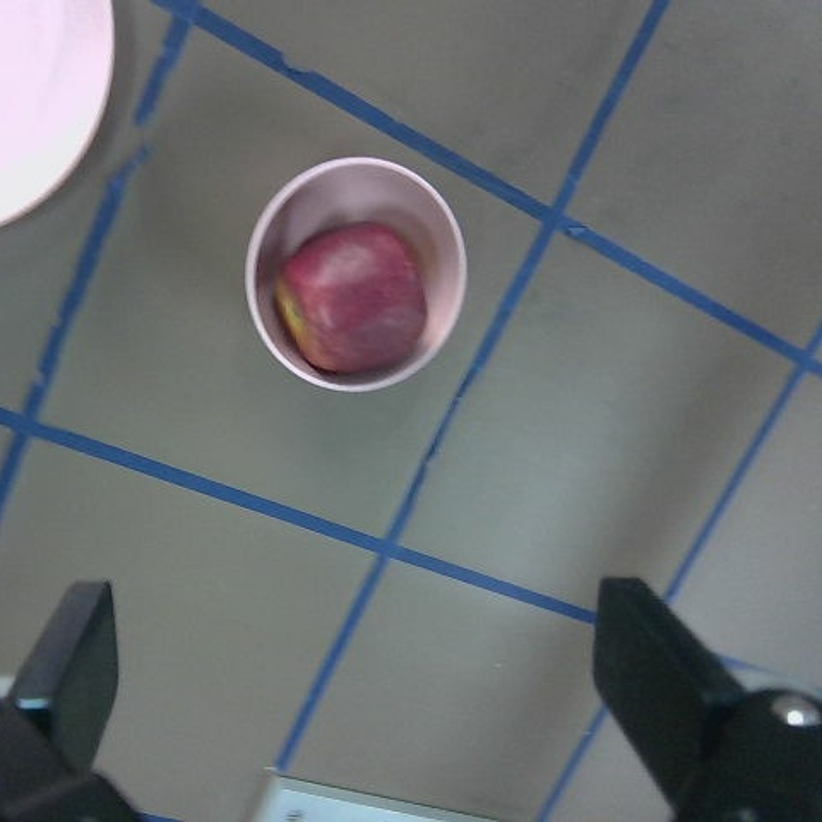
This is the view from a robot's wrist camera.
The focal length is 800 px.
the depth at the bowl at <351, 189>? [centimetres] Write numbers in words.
forty-four centimetres
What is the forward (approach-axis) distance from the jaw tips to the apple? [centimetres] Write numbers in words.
twenty-seven centimetres
